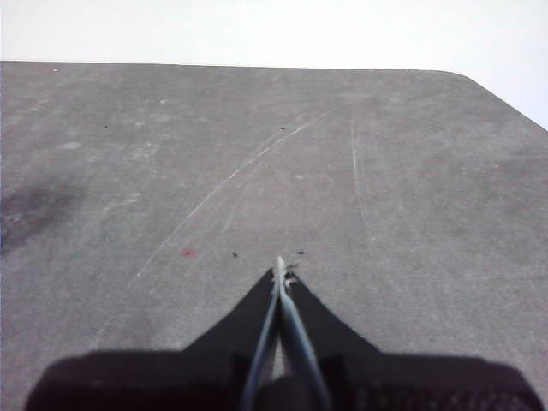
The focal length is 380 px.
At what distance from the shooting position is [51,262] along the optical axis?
28.9 cm

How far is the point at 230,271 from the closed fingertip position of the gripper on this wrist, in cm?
16.4

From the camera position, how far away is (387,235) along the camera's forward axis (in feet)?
1.098

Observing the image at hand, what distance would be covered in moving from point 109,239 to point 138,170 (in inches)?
4.30

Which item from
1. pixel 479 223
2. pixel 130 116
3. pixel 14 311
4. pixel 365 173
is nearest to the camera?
pixel 14 311

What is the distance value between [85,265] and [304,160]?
24.7 cm

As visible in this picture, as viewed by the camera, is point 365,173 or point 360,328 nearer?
point 360,328

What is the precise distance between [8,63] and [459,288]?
31.06 inches

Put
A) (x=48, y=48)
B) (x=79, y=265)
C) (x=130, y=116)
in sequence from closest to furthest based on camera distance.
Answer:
(x=79, y=265) → (x=130, y=116) → (x=48, y=48)

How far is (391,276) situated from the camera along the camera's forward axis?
0.970 ft

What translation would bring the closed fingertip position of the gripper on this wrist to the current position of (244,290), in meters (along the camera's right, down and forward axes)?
(-0.026, 0.036, 0.143)

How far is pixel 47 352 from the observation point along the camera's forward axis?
230mm

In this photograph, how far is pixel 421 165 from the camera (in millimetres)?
441

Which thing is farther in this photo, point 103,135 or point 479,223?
point 103,135

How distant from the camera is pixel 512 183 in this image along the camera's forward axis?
0.417 meters

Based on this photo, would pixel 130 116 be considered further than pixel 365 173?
Yes

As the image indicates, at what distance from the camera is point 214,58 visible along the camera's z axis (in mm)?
699

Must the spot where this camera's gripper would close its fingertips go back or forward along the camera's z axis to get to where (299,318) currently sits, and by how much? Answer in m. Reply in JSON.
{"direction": "back", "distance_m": 0.041}

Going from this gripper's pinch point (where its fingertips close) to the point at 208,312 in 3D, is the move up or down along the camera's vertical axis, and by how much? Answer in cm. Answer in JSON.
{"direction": "down", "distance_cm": 4.7}

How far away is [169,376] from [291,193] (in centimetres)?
33.3

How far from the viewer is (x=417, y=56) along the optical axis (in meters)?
0.719

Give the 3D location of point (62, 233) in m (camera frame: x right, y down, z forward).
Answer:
(-0.178, 0.024, 0.316)

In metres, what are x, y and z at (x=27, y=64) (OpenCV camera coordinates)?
(-0.441, -0.244, 0.674)

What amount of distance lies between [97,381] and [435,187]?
0.399 m

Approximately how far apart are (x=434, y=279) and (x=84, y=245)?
0.896 ft

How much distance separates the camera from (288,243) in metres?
0.321

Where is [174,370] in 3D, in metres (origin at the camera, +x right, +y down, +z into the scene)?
(-0.015, 0.023, 0.054)
